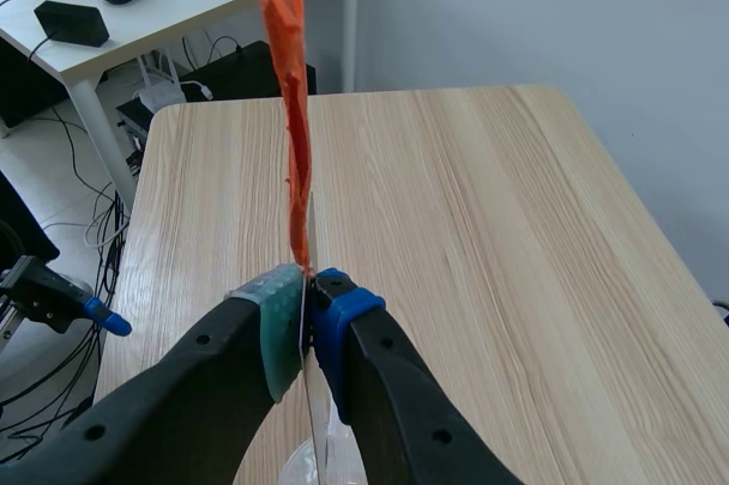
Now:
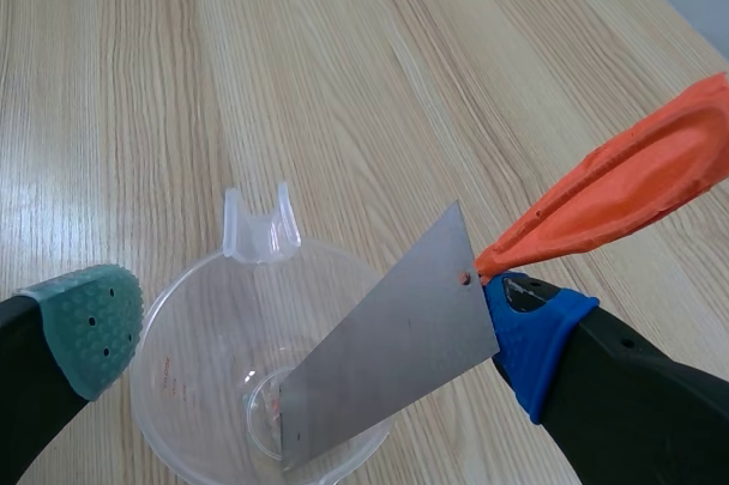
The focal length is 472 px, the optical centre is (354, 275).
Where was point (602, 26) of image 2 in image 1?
[606, 247]
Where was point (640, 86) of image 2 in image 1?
[629, 303]
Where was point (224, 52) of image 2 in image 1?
[324, 241]
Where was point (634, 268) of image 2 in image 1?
[602, 455]
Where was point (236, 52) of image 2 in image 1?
[333, 242]
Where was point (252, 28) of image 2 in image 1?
[345, 223]
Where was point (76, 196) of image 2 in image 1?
hidden
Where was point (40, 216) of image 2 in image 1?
hidden
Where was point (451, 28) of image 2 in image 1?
[490, 237]
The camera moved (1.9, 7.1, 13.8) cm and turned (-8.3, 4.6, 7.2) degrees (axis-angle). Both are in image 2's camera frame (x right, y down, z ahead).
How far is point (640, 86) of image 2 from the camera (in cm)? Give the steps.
In image 1: (629, 303)
Lens distortion: small
Without the rotation = (629, 303) rotated by (8.3, -4.6, -7.2) degrees = (579, 204)
Shift in y = 204 - 86 = 118 px
Pixels from centre = 204 - 275 = -71 px
Depth = (focal length * move down - pixels from centre * move ahead) / shift = (472 * 7.1 - (-71) * 13.8) / 118 = (3351.2 - (-979.8)) / 118 = 4331 / 118 = 36.7 cm
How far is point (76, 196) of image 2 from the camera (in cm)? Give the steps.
In image 1: hidden, so can't triangulate
Estimated depth: about 29.6 cm
